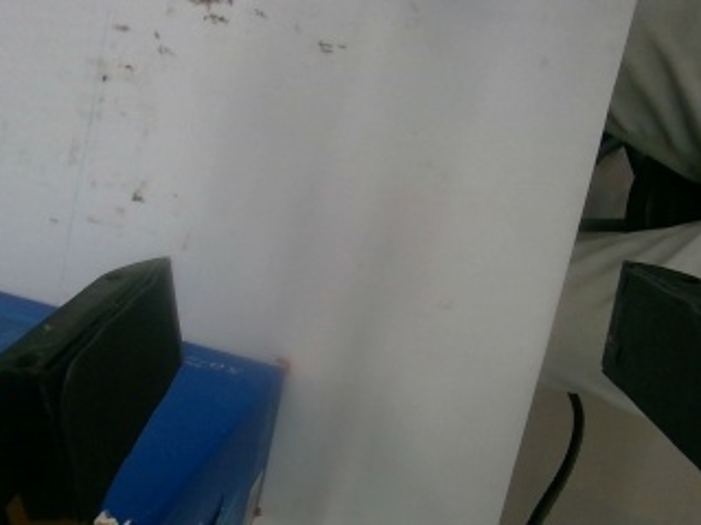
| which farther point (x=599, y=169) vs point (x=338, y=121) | point (x=599, y=169) |
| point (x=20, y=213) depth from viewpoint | 11.6 in |
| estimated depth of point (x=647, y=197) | 19.6 in |
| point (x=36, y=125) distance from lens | 11.5 in |
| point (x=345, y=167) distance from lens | 10.9 in |
